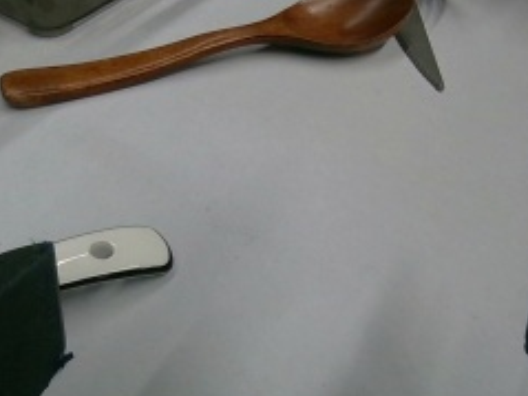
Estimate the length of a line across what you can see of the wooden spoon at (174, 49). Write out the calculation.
True size ≈ 17.3 cm
Edge pixels: (1, 79), (409, 10)
Size in pixels = √((409 - 1)² + (79 - 10)²) = 414 px
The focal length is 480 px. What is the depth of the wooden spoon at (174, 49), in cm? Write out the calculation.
Depth = focal length × true size / size in pixels = 480 × 17.3 / 414 = 20.1 cm
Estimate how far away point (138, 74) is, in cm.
18.7
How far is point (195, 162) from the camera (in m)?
0.169
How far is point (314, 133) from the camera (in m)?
0.185
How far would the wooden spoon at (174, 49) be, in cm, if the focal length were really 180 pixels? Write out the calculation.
Depth = focal length × true size / size in pixels = 180 × 17.3 / 414 = 7.5 cm
